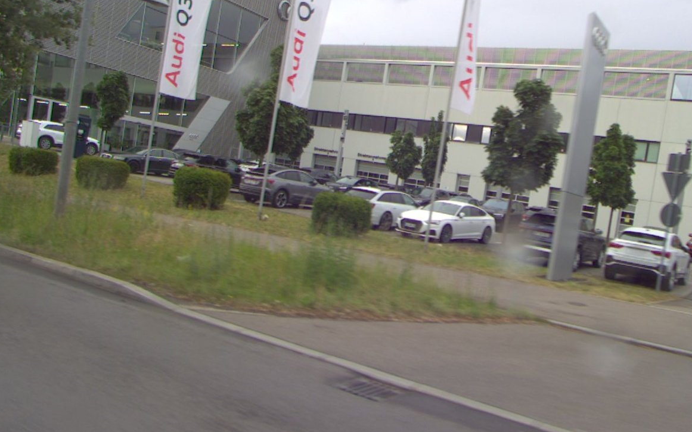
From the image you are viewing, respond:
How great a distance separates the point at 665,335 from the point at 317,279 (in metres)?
4.91

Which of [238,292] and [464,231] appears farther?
[464,231]

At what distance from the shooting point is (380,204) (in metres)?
20.8

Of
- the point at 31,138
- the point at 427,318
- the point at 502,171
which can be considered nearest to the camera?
the point at 427,318

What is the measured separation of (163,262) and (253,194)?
1505cm

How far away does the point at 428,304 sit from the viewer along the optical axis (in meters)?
8.08

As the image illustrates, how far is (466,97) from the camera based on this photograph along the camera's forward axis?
15.5 meters

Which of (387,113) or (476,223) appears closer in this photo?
(476,223)

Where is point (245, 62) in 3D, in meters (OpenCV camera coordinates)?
(-9.89, -14.81, 60.73)

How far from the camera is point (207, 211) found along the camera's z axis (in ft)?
67.3

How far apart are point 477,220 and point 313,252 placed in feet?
43.9

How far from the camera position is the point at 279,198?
24.4 m

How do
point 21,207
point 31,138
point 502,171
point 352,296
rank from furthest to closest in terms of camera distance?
point 31,138 → point 502,171 → point 21,207 → point 352,296

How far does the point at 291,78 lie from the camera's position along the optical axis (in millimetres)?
19206

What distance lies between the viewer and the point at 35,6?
16584 mm

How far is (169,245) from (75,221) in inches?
92.9

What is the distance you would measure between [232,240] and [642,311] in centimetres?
682

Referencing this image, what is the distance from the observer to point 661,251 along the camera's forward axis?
48.6ft

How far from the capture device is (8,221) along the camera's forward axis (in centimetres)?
1178

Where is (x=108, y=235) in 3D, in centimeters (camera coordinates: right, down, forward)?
(-397, 31, 1051)

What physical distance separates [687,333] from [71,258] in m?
9.13

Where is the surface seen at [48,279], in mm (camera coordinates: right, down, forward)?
(-4009, 832, 8587)

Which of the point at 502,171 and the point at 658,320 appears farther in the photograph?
the point at 502,171
